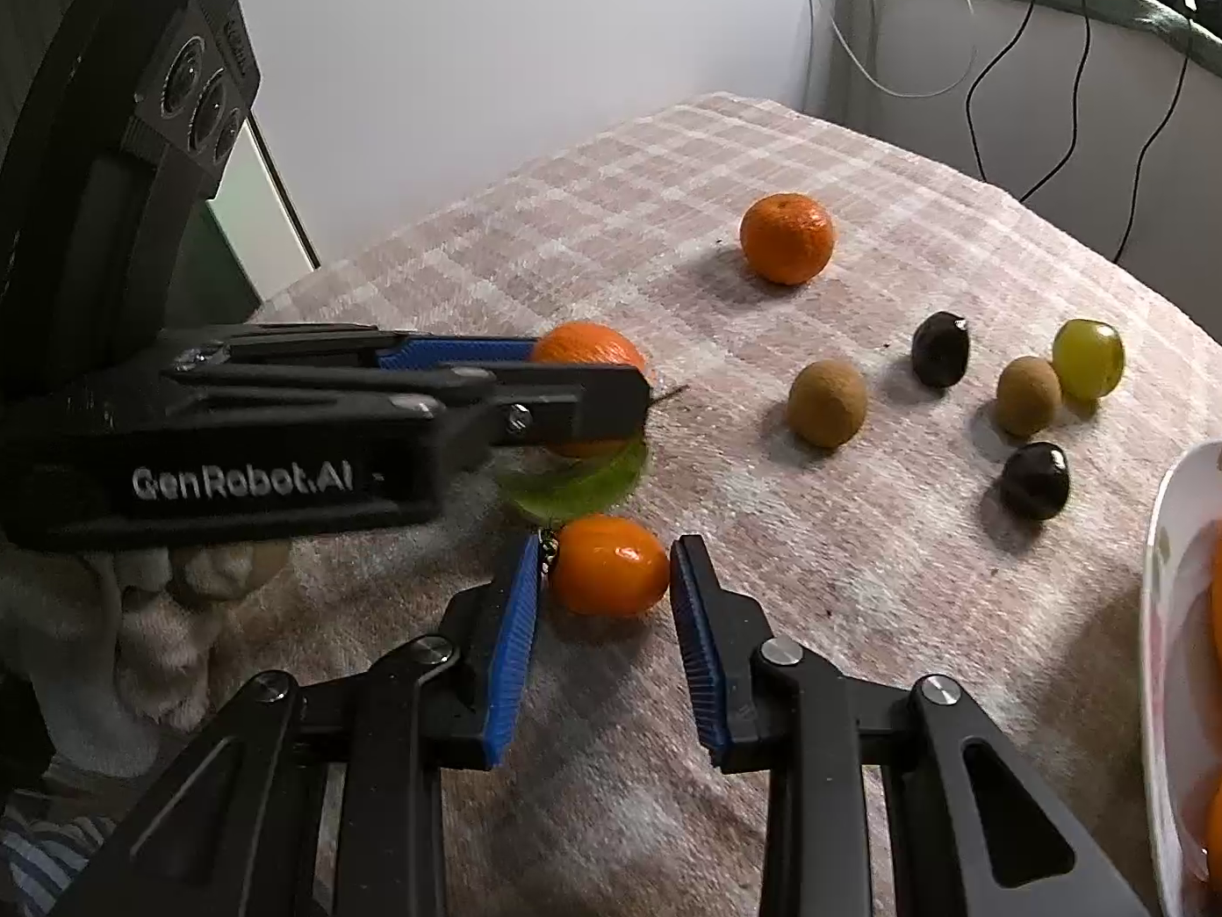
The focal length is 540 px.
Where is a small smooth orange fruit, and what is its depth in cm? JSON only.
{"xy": [612, 568], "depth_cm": 11.3}
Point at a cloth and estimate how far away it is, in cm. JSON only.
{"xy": [602, 862], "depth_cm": 8.8}
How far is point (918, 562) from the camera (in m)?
0.126
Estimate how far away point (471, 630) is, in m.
0.084
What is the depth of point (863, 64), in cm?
49.5
